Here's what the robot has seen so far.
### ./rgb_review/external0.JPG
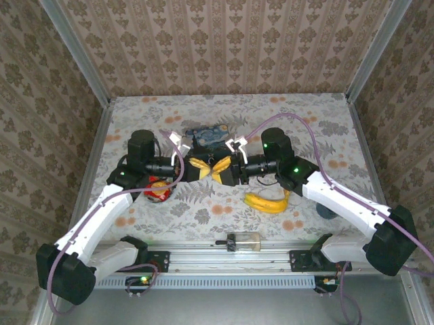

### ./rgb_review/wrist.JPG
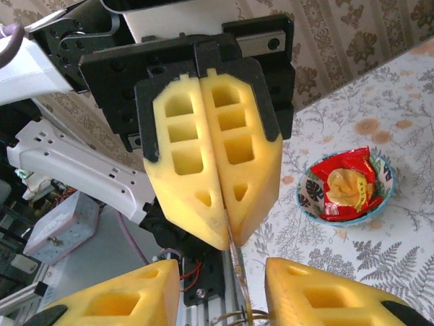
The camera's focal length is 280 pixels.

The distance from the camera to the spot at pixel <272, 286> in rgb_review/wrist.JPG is 0.08 metres.
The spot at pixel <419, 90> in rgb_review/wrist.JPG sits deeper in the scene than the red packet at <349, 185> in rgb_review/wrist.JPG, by 0.10 metres.
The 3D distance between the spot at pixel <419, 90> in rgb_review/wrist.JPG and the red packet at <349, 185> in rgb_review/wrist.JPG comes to 0.25 metres.
